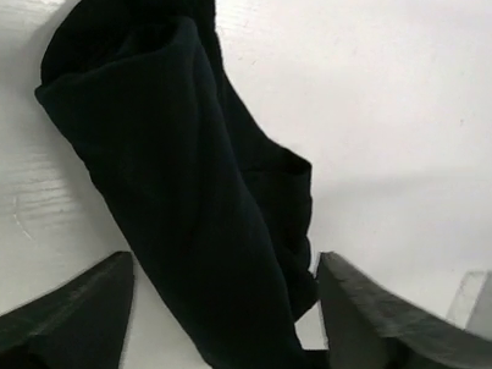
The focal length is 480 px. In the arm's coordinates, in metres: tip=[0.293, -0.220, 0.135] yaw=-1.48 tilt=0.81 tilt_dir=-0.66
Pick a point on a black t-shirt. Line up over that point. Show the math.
Black t-shirt: pixel (180, 189)
Spot straight below the gripper: (114, 191)
Error right in the image ≈ 0.023 m
Error up in the image ≈ 0.002 m
Image right, in the arm's axes = (cos(yaw), sin(yaw)) = (cos(-1.48), sin(-1.48)) = (0.091, -0.996)
Image up, in the arm's axes = (-sin(yaw), cos(yaw)) = (0.996, 0.091)
Move = error right · image right + error up · image up = 0.023 · (0.091, -0.996) + 0.002 · (0.996, 0.091) = (0.004, -0.023) m
Goal = tip + move = (0.293, -0.220) + (0.004, -0.023) = (0.297, -0.243) m
Length of the move = √(0.004² + (-0.023)²) = 0.023 m
Already lined up (within 0.02 m)? 0.023 ≥ 0.02, so no
